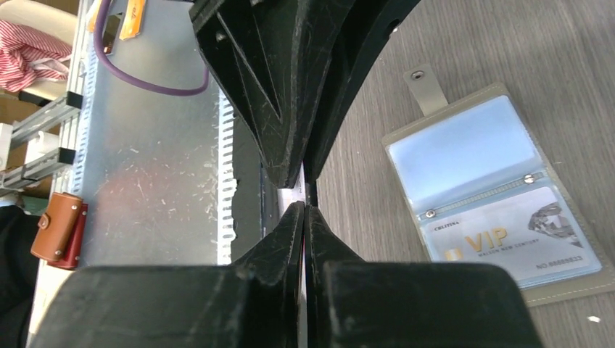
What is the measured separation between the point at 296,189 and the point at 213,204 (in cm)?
25.5

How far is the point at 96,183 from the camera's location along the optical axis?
1.754 feet

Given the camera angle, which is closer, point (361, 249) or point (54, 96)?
point (361, 249)

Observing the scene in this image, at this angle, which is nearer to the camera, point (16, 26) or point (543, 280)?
point (543, 280)

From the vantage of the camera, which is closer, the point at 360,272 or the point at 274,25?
the point at 360,272

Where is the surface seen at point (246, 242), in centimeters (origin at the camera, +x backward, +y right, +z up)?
(-34.3, -6.8, -7.4)

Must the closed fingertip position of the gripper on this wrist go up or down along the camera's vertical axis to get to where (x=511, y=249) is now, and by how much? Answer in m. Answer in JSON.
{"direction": "down", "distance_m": 0.034}

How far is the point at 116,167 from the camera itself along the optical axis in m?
0.511

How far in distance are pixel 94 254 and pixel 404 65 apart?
1.731 feet

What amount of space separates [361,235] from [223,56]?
19.9 centimetres

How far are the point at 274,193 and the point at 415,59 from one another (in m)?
0.193

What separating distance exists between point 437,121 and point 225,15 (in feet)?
0.643

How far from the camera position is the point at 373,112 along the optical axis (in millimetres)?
300

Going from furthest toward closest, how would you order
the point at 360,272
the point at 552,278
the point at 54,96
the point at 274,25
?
the point at 54,96 > the point at 552,278 > the point at 274,25 > the point at 360,272

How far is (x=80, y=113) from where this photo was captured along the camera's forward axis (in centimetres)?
61.7

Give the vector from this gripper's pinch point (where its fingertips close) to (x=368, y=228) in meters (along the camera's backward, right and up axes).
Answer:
(-0.132, 0.056, -0.031)

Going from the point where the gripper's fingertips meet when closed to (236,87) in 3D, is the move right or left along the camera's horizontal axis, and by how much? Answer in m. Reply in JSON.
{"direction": "left", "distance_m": 0.030}

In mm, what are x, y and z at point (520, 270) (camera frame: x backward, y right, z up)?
(-211, 143, -65)

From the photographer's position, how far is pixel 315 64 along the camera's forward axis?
0.108 m

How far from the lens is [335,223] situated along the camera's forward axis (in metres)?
0.298

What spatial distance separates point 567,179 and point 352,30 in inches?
7.86

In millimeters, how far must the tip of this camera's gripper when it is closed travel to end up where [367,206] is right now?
147

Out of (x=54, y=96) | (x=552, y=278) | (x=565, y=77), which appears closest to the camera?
(x=552, y=278)

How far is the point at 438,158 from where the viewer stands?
24.9 cm

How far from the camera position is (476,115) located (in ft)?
0.785

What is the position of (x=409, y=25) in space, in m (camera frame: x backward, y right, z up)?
(-0.298, 0.096, 0.144)

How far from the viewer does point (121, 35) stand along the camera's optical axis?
0.581 meters
